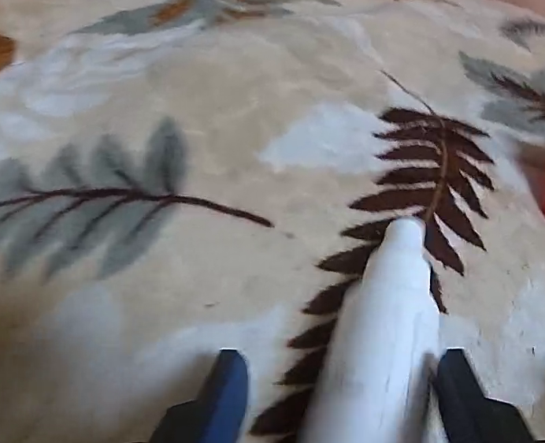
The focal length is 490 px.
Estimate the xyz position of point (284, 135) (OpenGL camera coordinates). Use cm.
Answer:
(0.4, 3.3, -18.8)

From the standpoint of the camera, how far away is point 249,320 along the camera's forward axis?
0.143m

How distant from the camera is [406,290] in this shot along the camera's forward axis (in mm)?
125

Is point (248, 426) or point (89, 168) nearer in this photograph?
point (248, 426)

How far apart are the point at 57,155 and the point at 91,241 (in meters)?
0.043

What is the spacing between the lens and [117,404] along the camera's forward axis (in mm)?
117

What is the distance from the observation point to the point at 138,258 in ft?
0.484

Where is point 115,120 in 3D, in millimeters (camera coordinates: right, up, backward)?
(-61, 38, -176)

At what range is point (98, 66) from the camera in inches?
8.23

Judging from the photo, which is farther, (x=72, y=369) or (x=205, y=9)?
(x=205, y=9)

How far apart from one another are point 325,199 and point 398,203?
0.032m

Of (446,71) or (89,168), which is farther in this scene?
(446,71)

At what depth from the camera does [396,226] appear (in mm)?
162

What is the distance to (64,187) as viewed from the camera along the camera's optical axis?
15.6cm

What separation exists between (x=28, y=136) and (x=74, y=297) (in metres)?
0.078

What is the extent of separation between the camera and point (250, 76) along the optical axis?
0.190m

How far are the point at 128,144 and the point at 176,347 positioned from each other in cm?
7.6

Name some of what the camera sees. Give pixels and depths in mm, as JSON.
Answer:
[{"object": "leaf-patterned blanket", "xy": [31, 154], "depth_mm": 166}]
